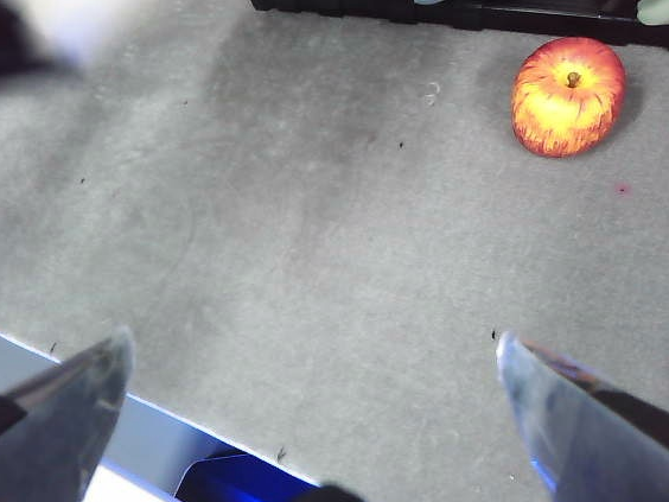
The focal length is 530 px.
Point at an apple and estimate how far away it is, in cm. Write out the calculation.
Location: (568, 94)
Endpoints: (568, 38), (568, 156)
Apparent size = 156 - 38 = 118 px
Real size ≈ 7.5 cm
Distance = focal length · real size / apparent size = 530 · 7.5 / 118 = 33.7 cm
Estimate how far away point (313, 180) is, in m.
0.435
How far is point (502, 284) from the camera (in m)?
0.364
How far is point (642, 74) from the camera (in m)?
0.393
